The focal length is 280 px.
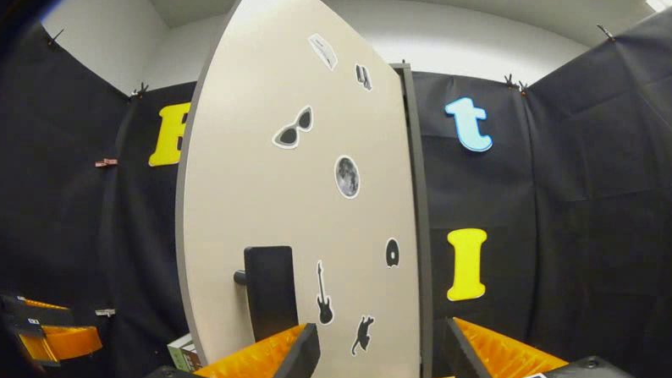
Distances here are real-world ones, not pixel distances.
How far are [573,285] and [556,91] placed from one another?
88.6 centimetres

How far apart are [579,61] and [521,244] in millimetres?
900

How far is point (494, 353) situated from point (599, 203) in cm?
93.0

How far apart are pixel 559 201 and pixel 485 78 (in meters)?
0.769

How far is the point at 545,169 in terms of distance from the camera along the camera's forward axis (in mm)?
882

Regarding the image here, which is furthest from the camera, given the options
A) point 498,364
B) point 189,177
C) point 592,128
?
point 592,128

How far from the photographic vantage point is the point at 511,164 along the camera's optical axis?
0.967 m

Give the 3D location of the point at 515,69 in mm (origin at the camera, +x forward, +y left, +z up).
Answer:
(1114, -956, 776)

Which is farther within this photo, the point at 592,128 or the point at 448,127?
the point at 448,127

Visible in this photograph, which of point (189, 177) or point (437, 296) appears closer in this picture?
point (189, 177)

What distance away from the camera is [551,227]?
0.823m

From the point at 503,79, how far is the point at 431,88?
47.6 centimetres

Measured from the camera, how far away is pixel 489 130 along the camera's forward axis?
1003 millimetres

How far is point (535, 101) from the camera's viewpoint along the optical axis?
0.926 meters

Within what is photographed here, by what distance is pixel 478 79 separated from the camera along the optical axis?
1.056 meters

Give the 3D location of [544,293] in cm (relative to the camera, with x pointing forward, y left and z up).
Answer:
(79.0, -84.8, -49.3)

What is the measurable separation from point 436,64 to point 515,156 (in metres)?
0.615

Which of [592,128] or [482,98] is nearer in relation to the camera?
[592,128]

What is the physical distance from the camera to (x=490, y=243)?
3.015 ft

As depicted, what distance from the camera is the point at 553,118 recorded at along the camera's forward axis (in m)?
0.817

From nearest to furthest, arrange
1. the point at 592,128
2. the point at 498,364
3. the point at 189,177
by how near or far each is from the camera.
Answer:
the point at 498,364 < the point at 189,177 < the point at 592,128

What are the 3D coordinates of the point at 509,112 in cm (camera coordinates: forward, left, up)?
(101.8, -78.7, 41.7)

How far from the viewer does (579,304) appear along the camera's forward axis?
0.577 meters
